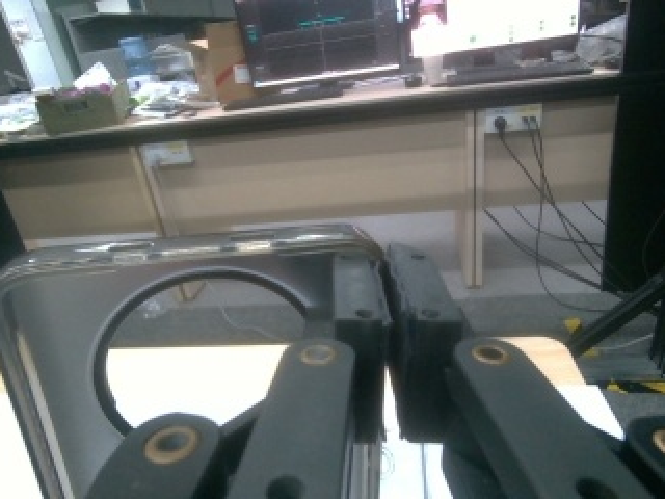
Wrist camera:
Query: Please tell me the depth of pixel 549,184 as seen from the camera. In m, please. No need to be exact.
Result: 1.5 metres
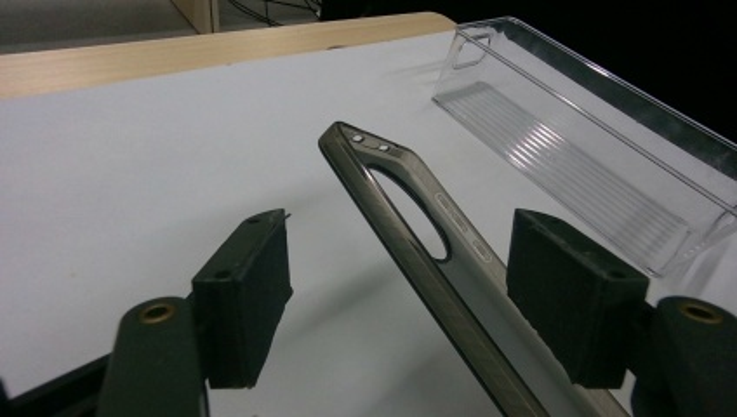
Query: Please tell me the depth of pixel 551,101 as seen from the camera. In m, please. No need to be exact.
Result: 0.3 metres
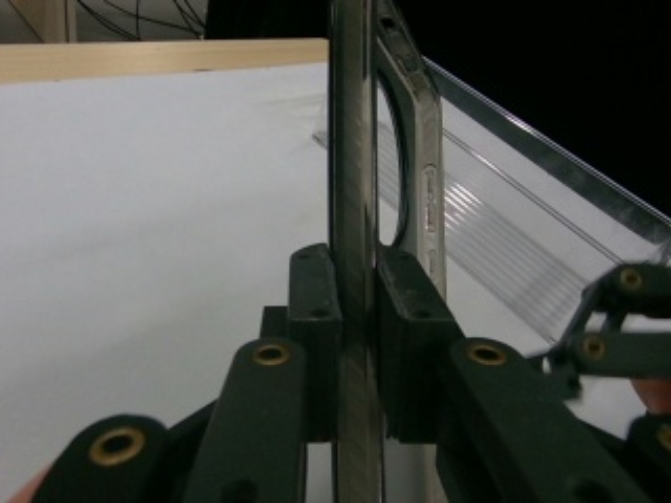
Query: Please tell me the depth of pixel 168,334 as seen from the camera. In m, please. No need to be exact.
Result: 0.2 metres
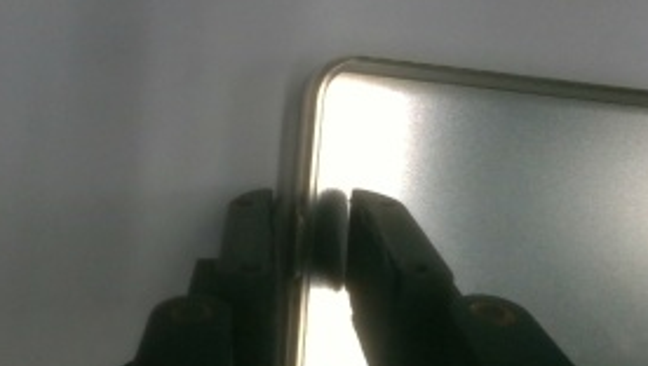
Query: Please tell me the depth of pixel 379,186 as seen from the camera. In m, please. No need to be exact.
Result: 0.1 metres
